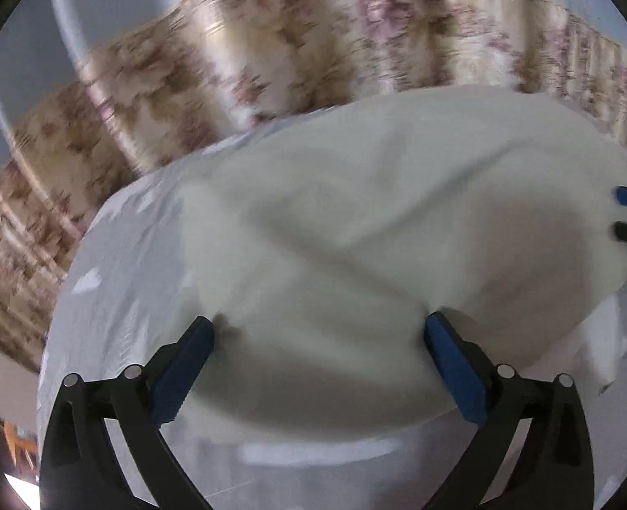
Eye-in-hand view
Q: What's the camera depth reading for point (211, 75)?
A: 11.5 inches
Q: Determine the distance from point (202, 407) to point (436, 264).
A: 4.8 inches
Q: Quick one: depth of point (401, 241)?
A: 4.2 inches
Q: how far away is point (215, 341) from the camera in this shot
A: 4.1 inches
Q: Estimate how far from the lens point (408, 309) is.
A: 3.9 inches
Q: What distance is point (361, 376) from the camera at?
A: 3.5 inches
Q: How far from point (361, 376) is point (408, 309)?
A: 1.3 inches
